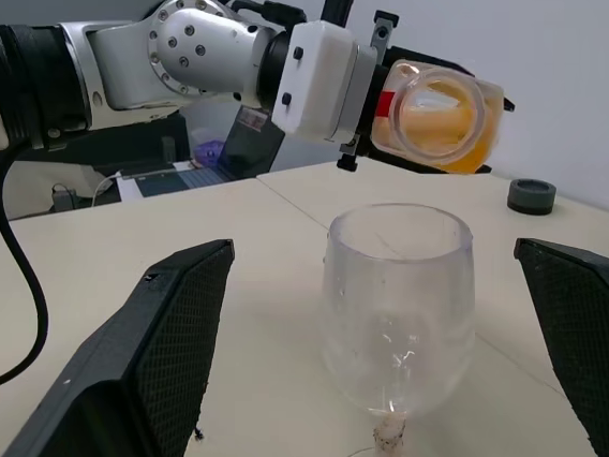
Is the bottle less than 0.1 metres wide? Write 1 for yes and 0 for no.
1
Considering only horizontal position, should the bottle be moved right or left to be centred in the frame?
left
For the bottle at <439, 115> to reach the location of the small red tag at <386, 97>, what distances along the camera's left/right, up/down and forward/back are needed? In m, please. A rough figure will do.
left 0.02, then up 0.01, then forward 0.00
